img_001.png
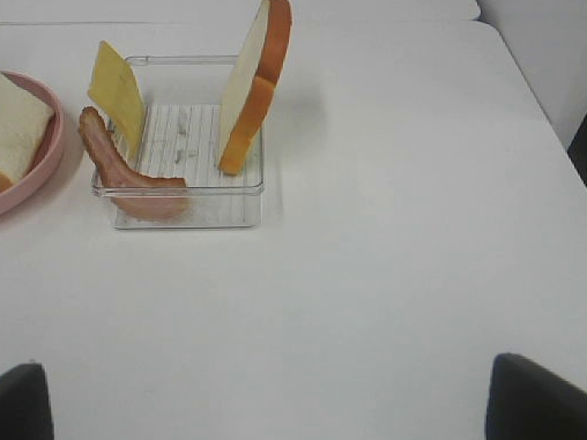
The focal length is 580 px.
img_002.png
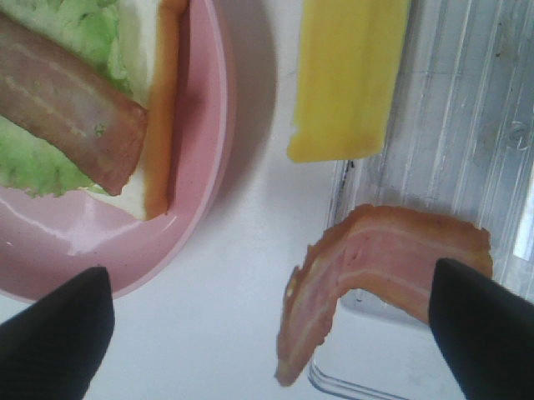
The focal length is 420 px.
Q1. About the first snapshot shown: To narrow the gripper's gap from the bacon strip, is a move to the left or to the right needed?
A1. left

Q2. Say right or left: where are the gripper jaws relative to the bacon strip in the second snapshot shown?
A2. left

